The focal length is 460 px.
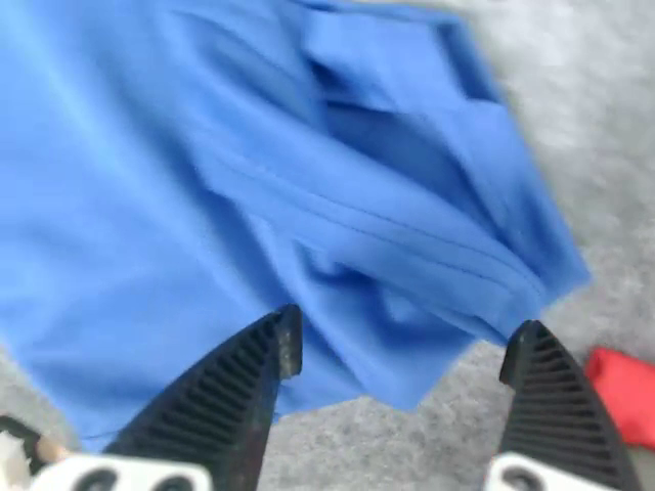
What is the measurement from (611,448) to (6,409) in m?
0.24

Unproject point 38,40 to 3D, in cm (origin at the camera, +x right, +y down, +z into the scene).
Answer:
(-7.8, -5.4, 12.1)

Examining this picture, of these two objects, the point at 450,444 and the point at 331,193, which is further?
the point at 450,444

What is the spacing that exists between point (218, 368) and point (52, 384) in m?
0.10

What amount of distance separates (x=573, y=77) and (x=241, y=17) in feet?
0.30

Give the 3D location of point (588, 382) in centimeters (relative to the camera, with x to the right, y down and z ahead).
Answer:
(5.2, 2.8, 9.6)

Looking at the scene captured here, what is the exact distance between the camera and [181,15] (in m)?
0.12

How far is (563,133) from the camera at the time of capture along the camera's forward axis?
13.3 centimetres

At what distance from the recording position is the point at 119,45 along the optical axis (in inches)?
4.84

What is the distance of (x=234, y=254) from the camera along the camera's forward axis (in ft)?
0.47

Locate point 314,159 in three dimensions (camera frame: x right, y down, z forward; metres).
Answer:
(-0.006, -0.023, 0.122)

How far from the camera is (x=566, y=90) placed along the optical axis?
128mm

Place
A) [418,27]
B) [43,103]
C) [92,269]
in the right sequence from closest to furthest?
[418,27]
[43,103]
[92,269]

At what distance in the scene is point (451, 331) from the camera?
0.15 m

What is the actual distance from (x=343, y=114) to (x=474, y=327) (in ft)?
0.25

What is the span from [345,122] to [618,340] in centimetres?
12.4

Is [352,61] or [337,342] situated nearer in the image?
[352,61]

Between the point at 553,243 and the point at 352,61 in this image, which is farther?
the point at 553,243

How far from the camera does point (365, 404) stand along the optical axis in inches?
7.49

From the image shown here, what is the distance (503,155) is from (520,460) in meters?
0.09

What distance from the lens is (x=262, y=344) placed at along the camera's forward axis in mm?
111

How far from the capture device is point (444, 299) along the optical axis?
0.14 metres

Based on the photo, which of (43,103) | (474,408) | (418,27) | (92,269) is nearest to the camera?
(418,27)
